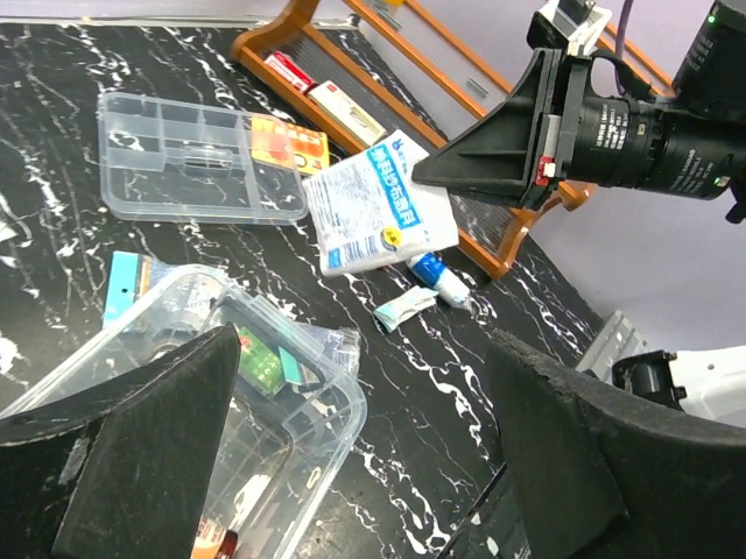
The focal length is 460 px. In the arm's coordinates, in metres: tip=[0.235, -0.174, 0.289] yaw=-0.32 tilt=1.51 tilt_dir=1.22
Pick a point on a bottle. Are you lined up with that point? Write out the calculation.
Bottle: at (428, 268)
Where the gripper would land if it went straight down: (181, 494)
Offset right in the image ~ 0.228 m
Offset up in the image ~ 0.285 m
Image right, in the arm's axes = (cos(yaw), sin(yaw)) = (cos(-0.32), sin(-0.32)) = (0.949, -0.315)
Image up, in the arm's axes = (-sin(yaw), cos(yaw)) = (0.315, 0.949)
Move = offset right * image right + offset up * image up = 0.228 * (0.949, -0.315) + 0.285 * (0.315, 0.949) = (0.306, 0.199) m
Target = tip + move = (0.235, -0.174) + (0.306, 0.199) = (0.541, 0.025) m
Distance to move = sqrt(0.306**2 + 0.199**2) = 0.365 m
Lined up (within 0.02 m)? 0.365 >= 0.02, so no
